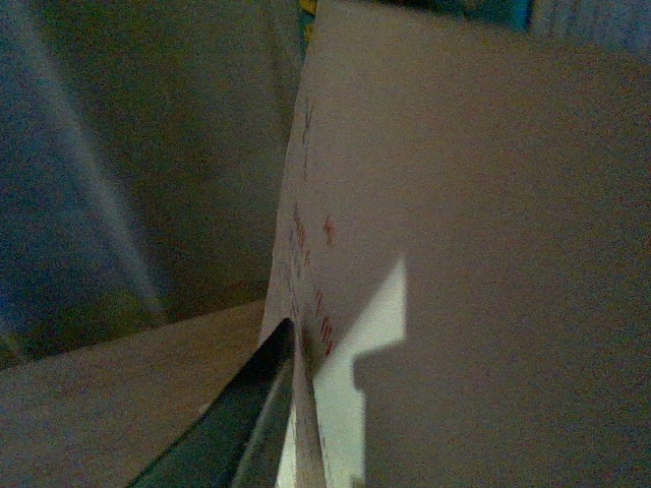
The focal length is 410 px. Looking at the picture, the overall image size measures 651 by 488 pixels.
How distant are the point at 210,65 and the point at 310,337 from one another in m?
0.318

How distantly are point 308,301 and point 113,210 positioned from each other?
0.340m

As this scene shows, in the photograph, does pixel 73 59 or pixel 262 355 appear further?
pixel 73 59

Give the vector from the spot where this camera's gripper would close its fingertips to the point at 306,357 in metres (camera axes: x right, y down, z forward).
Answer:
(-0.014, 0.007, 0.003)

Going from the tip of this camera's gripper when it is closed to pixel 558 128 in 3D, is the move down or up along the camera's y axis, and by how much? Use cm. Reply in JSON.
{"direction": "up", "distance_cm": 3.5}

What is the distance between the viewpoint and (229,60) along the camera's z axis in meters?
0.349

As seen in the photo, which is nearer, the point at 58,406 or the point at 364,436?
the point at 364,436

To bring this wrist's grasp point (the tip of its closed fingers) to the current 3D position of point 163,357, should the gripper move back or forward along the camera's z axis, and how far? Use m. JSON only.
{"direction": "forward", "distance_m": 0.202}

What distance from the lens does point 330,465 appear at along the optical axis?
0.098m

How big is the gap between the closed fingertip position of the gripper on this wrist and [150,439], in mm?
208

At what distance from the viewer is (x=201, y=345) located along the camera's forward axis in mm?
311

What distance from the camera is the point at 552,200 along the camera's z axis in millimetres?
47

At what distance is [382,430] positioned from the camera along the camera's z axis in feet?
0.251

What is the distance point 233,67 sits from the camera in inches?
13.90

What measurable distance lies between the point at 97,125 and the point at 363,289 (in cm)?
34.6

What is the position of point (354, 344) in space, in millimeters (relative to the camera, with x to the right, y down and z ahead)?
(6, 19, 83)

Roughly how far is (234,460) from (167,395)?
0.240 metres

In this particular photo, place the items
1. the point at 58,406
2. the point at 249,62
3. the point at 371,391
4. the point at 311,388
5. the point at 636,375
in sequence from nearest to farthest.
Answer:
the point at 636,375 → the point at 371,391 → the point at 311,388 → the point at 58,406 → the point at 249,62

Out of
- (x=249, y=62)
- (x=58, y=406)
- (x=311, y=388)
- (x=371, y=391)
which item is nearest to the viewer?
(x=371, y=391)

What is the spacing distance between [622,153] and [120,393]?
0.314 metres

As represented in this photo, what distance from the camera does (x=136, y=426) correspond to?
255mm

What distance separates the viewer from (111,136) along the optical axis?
34.7 cm

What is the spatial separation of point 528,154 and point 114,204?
0.396 metres

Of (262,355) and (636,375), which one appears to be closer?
(636,375)

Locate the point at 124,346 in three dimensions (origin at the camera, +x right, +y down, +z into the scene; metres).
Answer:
(-0.159, 0.077, 0.319)

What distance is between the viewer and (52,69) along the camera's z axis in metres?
0.309

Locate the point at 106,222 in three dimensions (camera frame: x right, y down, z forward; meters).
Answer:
(-0.208, -0.026, 0.383)
